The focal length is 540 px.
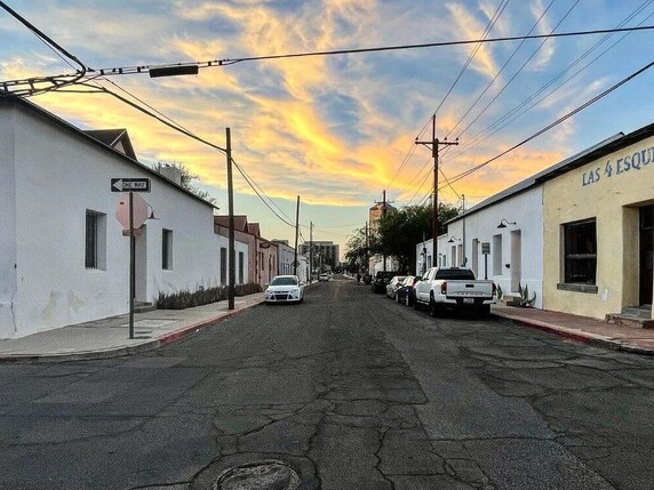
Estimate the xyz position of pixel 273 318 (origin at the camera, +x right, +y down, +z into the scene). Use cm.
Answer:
(-188, 262, 1926)

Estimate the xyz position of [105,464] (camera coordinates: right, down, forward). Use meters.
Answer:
(-1.90, 1.89, 4.62)

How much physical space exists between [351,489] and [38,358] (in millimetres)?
8099

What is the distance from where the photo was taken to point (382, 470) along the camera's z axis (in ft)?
14.4

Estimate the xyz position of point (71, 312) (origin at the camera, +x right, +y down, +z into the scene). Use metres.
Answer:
(-6.94, 1.85, 14.78)

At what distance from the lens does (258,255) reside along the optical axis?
4980 centimetres

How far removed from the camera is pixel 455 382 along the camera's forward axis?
25.8 feet

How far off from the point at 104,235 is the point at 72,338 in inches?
219

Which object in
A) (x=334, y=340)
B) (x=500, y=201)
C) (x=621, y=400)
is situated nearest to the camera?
(x=621, y=400)

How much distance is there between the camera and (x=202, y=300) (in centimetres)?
2643

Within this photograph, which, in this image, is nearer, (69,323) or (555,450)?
(555,450)

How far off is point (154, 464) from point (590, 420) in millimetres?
4512

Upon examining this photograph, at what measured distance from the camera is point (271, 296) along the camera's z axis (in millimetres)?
27428

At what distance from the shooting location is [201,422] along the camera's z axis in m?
5.86

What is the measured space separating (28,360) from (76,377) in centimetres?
220

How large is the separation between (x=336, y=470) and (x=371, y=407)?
2088mm

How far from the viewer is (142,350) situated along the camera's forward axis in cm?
1125

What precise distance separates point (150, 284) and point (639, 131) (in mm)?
17217

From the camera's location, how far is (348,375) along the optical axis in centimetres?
838

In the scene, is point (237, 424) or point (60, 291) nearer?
point (237, 424)

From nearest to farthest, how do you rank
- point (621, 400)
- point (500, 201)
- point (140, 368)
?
point (621, 400) → point (140, 368) → point (500, 201)

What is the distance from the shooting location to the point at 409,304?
24.8 metres
